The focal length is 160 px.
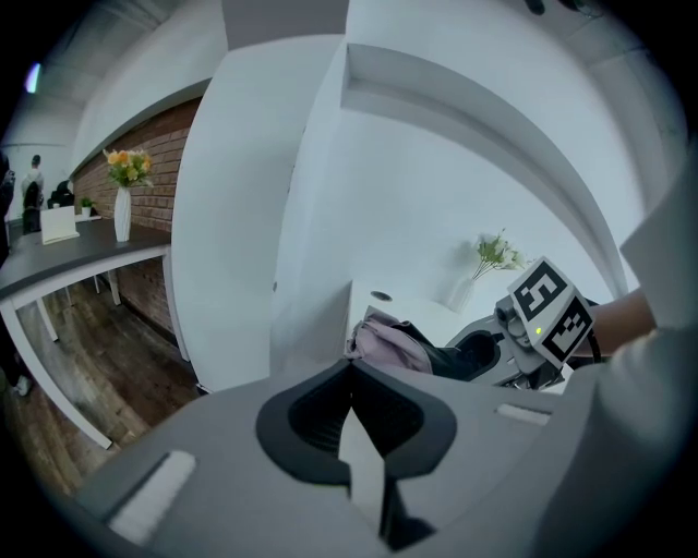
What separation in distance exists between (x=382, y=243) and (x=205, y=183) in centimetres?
56.2

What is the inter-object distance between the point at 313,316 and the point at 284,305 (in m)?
0.144

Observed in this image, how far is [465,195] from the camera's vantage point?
1.527 feet

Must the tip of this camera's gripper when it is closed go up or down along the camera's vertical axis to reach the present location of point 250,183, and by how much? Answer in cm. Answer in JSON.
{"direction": "up", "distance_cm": 28.1}

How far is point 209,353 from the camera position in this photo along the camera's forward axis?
18.82 inches

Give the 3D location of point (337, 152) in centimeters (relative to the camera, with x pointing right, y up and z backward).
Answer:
(-3.6, 41.1, -45.8)

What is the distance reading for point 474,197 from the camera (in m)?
0.463

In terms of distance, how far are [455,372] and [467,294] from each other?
0.516 metres

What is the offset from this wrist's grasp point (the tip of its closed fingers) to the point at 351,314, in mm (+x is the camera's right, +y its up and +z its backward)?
(-1, -24, -236)

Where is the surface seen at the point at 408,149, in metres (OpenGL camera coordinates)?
(0.195, 0.421, -0.440)

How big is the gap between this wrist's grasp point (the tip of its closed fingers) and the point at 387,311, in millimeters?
309

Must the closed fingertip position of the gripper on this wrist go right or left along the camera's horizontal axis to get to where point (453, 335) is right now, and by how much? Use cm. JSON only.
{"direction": "right", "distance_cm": 25.2}

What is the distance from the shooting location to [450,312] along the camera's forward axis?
0.512 metres

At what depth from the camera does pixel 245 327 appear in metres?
0.431

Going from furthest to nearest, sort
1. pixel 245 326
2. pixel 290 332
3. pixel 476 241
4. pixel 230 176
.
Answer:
pixel 290 332 > pixel 476 241 > pixel 245 326 > pixel 230 176

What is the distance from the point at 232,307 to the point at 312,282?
27.2cm

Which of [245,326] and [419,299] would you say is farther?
[419,299]

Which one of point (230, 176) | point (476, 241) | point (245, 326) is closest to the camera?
point (230, 176)

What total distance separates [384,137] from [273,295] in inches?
23.50

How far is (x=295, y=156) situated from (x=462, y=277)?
0.649 meters

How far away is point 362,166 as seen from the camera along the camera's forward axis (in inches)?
18.39

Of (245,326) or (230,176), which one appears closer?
(230,176)

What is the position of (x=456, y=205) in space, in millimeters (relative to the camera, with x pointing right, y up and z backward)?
(369, 250, -478)

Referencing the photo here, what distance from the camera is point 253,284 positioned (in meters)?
0.395

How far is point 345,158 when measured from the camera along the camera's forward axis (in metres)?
0.463

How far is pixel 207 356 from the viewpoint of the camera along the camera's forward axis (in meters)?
0.484
